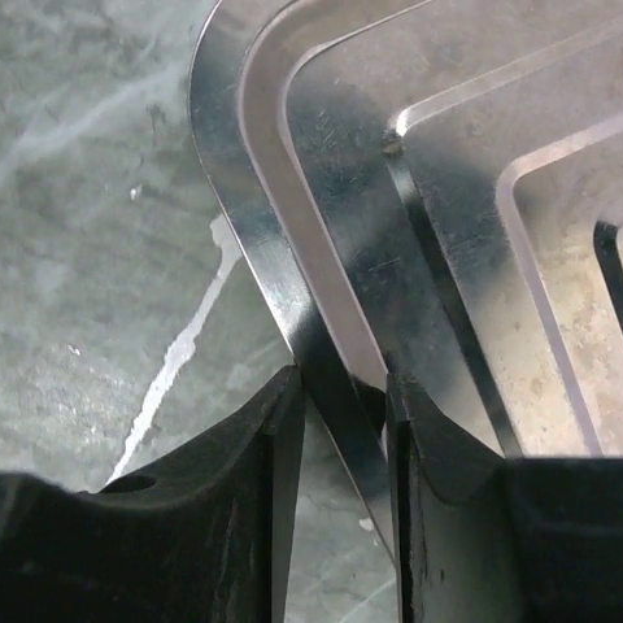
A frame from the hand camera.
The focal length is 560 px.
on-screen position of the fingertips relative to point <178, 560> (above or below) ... above
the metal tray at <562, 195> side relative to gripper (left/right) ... right
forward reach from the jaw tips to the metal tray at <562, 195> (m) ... 0.036
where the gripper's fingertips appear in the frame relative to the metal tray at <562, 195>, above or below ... below
